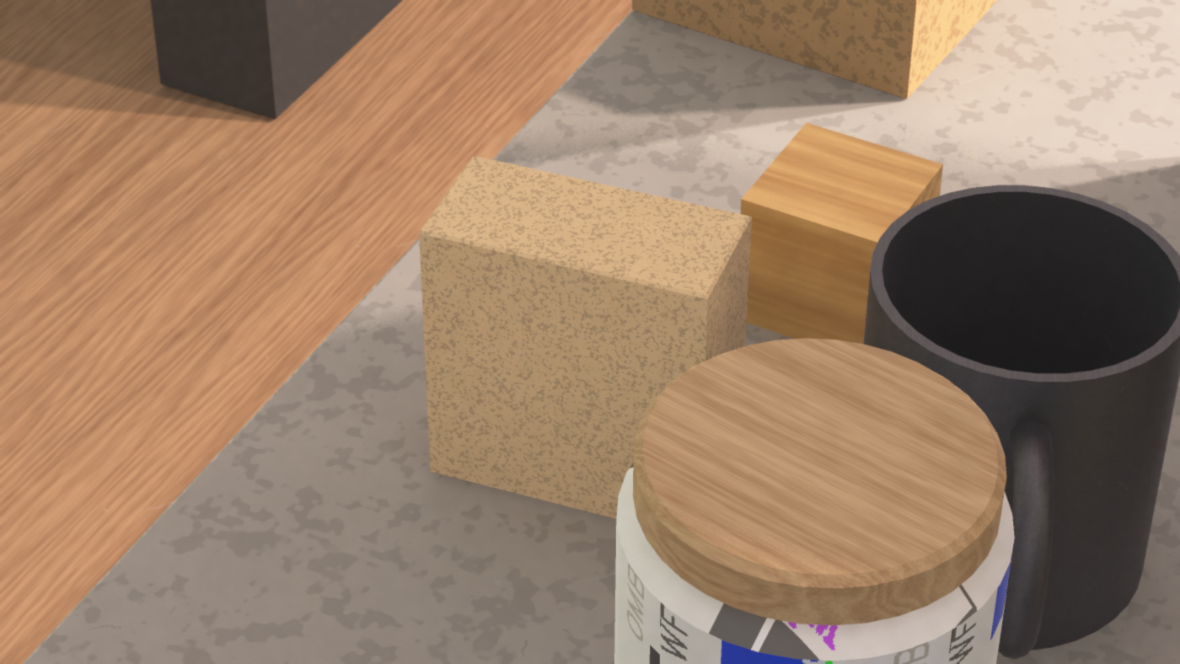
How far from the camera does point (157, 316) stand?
1.800 meters

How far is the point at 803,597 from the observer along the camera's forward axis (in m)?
0.548

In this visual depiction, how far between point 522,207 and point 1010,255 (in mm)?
132

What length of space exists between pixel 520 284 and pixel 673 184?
0.572ft

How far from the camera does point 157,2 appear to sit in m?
1.967

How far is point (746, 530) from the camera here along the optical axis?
556mm

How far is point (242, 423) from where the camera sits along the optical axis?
1713mm

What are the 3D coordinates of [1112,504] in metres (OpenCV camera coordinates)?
(0.133, 0.044, 0.663)

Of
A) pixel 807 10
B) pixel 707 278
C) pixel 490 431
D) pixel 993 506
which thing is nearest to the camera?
pixel 993 506

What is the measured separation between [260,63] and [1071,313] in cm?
131.5

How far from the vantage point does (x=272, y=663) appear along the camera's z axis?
0.684 meters

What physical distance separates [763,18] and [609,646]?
0.292m

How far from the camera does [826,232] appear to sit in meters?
0.759

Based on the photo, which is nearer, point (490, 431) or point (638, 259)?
point (638, 259)

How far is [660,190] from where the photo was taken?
2.781 feet

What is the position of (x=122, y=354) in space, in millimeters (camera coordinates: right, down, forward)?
(-317, 15, 1768)

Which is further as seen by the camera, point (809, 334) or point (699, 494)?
point (809, 334)
